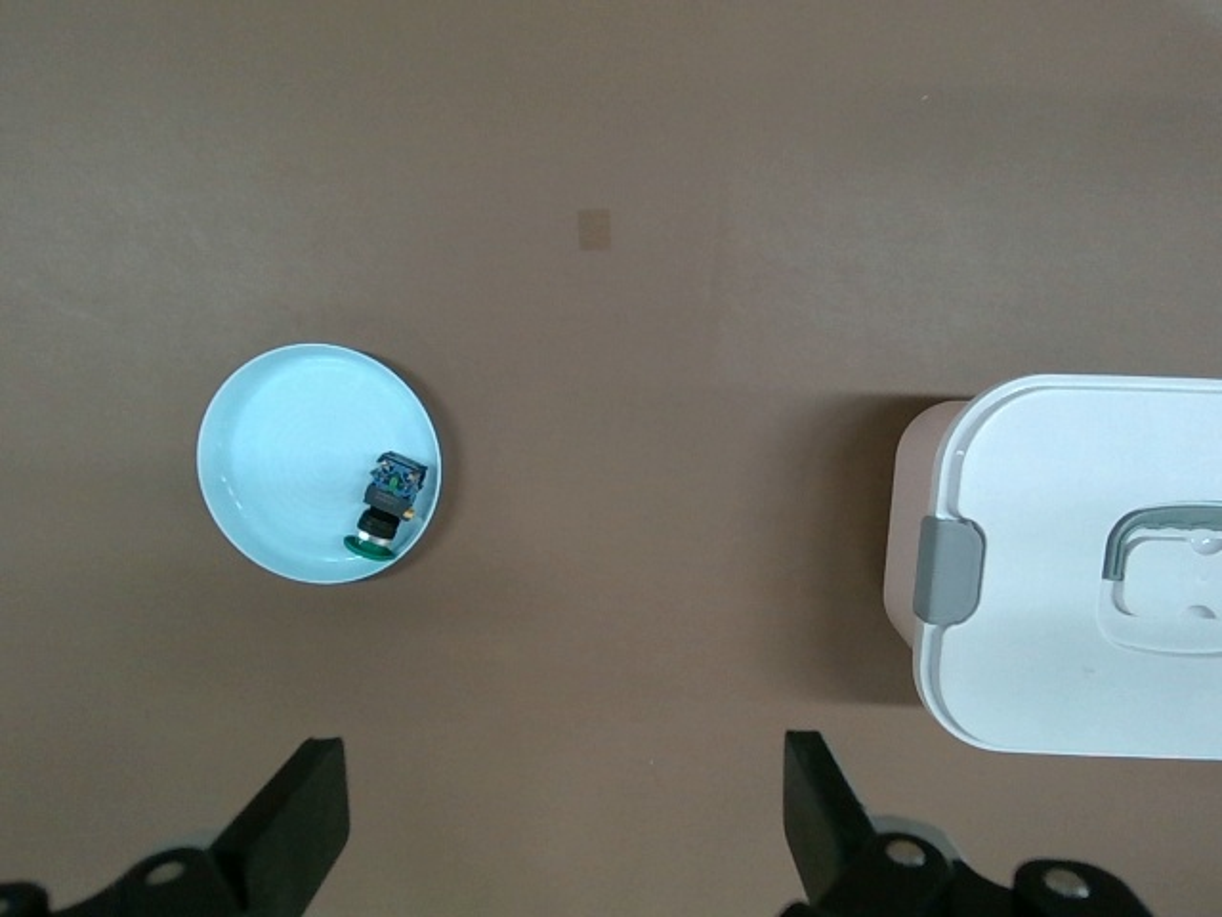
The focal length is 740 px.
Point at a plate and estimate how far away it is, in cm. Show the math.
Position in the image: (294, 430)
Edge pixels: (197, 464), (440, 464)
Apparent size = 440 - 197 = 243 px
Physical size ≈ 18.4 cm
Distance = focal length · physical size / apparent size = 740 · 18.4 / 243 = 56.0 cm
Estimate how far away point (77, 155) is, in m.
0.546
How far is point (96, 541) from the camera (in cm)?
58.6
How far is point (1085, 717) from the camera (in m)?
0.451
